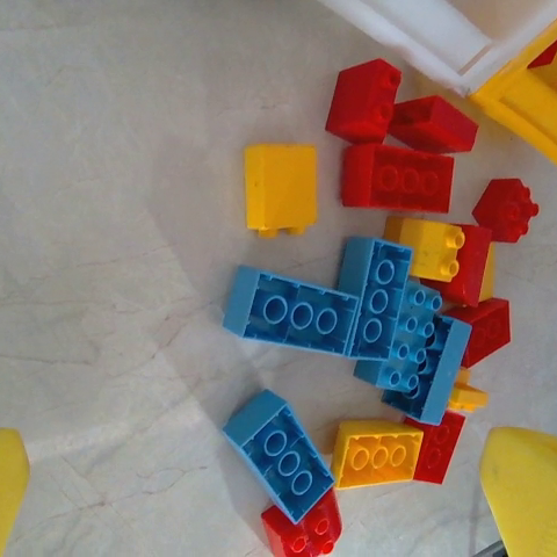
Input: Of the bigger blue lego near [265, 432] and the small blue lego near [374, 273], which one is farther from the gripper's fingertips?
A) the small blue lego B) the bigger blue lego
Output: A
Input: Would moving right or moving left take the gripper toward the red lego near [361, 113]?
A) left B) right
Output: B
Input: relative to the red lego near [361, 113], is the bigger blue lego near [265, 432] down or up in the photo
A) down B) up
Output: A
